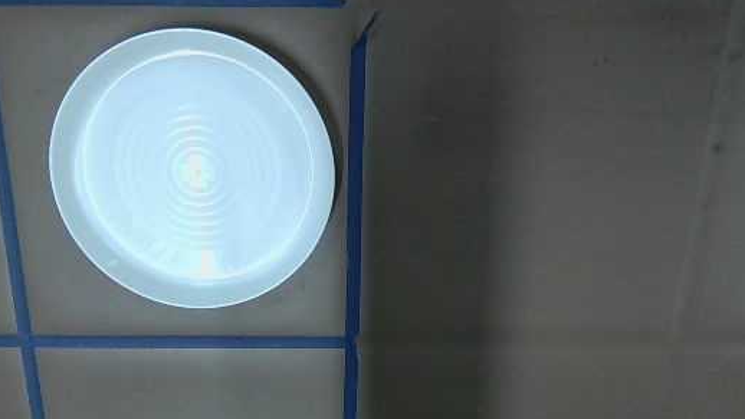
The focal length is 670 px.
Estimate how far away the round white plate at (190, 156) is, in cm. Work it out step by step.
True size ≈ 18.2 cm
Edges: (51, 168), (332, 168)
Apparent size = 332 - 51 = 281 px
Distance from the camera = focal length · true size / apparent size = 670 · 18.2 / 281 = 43.4 cm
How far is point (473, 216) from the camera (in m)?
0.453
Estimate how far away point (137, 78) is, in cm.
41.9
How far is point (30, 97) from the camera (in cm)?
42.8
